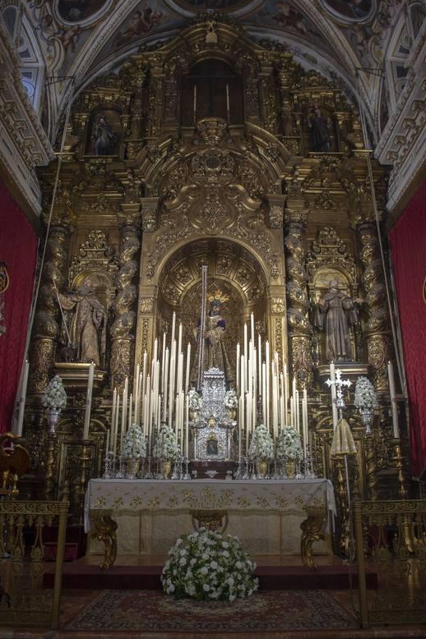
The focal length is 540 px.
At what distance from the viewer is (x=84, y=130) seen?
13.7 metres

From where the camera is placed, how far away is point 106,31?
1334 cm

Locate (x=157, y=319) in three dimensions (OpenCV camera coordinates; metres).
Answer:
(-1.20, 0.01, 11.64)

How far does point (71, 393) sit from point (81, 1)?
30.3ft

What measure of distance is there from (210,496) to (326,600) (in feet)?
6.51

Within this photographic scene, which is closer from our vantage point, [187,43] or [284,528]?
[284,528]

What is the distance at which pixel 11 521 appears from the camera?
474 centimetres

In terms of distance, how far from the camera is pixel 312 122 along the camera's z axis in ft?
45.1

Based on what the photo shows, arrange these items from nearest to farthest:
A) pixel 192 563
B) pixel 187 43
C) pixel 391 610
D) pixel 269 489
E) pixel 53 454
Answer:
1. pixel 391 610
2. pixel 192 563
3. pixel 269 489
4. pixel 53 454
5. pixel 187 43

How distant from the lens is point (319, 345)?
11588mm

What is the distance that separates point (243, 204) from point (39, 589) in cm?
925

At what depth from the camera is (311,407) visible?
430 inches

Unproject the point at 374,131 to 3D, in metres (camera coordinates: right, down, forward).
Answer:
(3.96, -4.60, 13.22)

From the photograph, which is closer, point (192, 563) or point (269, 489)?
point (192, 563)

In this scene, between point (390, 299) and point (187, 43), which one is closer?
point (390, 299)

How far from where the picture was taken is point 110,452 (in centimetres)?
850

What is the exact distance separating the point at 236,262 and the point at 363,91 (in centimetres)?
535

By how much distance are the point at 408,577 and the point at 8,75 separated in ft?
32.6

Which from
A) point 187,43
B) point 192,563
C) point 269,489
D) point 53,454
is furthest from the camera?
point 187,43

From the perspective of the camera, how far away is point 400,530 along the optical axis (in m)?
4.79

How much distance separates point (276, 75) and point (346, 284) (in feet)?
20.1

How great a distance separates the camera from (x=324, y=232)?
12527 millimetres

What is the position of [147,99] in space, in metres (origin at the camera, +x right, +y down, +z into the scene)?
(-1.68, -5.64, 13.84)
